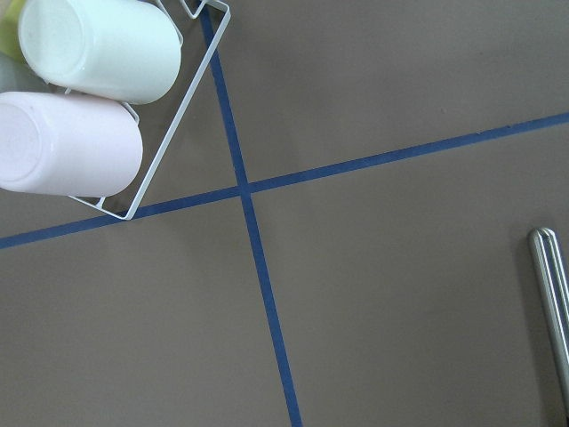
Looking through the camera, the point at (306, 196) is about 15.4 inches away.
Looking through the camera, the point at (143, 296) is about 14.9 inches away.
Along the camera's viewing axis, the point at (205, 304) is 15.0 inches out.
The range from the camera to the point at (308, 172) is 15.4 inches.
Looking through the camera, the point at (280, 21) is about 15.7 inches away.
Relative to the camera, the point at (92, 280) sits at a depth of 14.9 inches.
